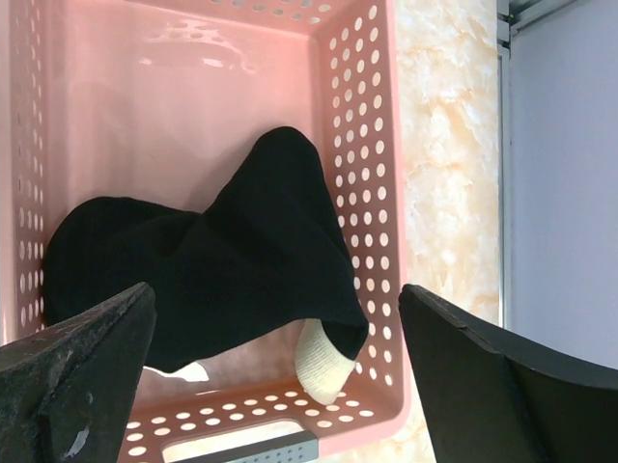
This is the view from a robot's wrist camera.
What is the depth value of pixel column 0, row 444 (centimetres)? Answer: 6.5 centimetres
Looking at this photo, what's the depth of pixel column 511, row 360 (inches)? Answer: 3.2 inches
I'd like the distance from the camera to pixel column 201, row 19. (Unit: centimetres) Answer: 29.0 centimetres
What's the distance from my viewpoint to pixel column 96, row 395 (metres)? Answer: 0.098 metres
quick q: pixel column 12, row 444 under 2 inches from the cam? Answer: Nope
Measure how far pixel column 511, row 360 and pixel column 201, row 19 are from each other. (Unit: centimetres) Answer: 29.5 centimetres
